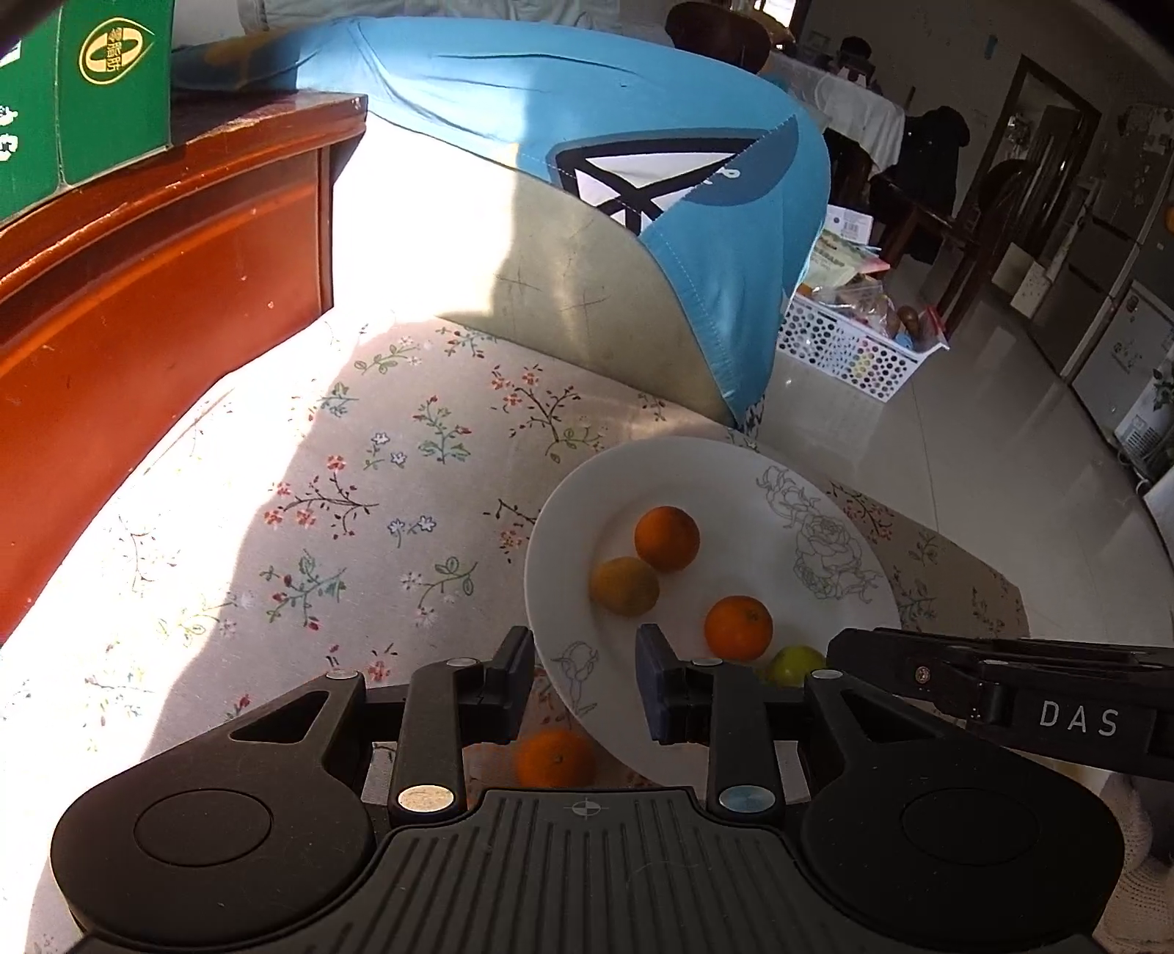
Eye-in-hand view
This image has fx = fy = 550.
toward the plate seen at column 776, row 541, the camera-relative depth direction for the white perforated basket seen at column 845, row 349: closer
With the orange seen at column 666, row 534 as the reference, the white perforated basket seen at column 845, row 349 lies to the right in the picture.
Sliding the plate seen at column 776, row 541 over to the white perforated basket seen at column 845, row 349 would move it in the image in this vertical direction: up.
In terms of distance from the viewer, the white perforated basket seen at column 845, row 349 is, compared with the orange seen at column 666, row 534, farther.
